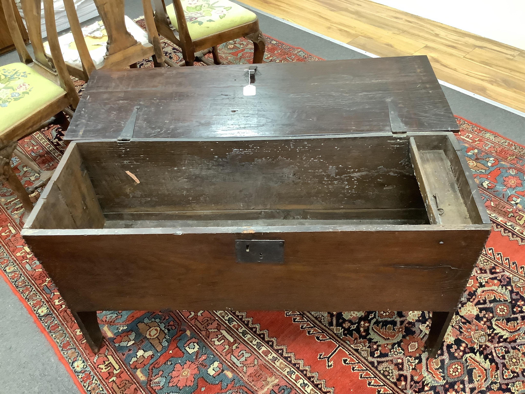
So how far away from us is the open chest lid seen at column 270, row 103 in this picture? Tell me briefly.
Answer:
It's roughly 1.59m from the lens.
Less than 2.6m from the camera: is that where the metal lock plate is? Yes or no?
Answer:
yes
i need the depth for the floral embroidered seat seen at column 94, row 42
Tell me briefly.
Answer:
2.05m from the camera.
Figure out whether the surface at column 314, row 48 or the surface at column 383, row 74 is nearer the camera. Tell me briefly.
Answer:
The surface at column 383, row 74 is closer to the camera.
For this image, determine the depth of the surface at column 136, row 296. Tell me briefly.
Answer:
Estimated at 1.36m.
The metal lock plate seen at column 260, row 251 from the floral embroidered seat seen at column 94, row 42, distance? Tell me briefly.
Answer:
The distance is about 1.26m.
